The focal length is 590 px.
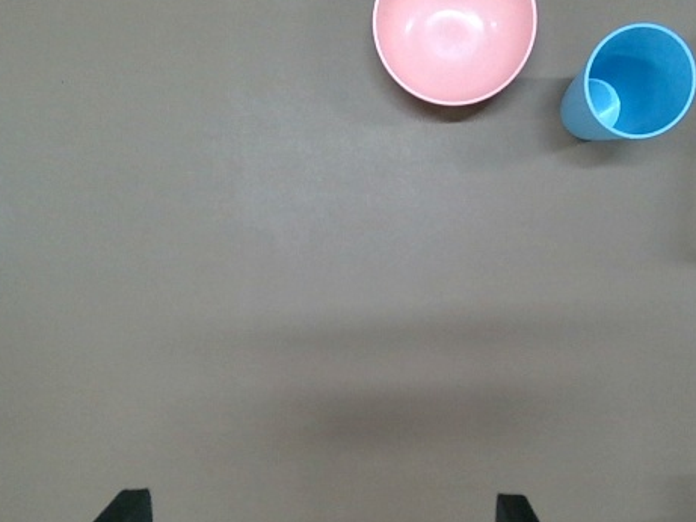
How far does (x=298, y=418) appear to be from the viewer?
1.865 ft

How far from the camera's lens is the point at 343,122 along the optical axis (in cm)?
55.1

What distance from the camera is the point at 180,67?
0.56m

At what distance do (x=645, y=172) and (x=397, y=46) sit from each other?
0.26m

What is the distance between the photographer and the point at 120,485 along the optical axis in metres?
0.58

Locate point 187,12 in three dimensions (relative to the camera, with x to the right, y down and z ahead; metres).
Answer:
(-0.147, -0.228, 0.554)

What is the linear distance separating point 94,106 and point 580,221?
0.47 m

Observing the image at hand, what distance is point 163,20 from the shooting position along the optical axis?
0.56 metres

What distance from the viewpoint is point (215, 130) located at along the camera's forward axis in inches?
21.96

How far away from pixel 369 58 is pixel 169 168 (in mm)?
213

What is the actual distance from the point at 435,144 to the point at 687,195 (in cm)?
24.1

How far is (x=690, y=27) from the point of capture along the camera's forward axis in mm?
528

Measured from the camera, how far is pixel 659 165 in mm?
536

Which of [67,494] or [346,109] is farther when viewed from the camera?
[67,494]

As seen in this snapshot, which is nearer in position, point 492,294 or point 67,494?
point 492,294

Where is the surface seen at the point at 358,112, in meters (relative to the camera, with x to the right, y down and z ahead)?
(0.010, -0.137, 0.549)

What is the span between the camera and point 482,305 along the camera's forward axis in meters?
0.55

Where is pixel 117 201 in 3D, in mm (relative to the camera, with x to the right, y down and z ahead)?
(-220, -56, 567)

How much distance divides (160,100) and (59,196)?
135 mm

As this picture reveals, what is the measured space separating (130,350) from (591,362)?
44.8cm
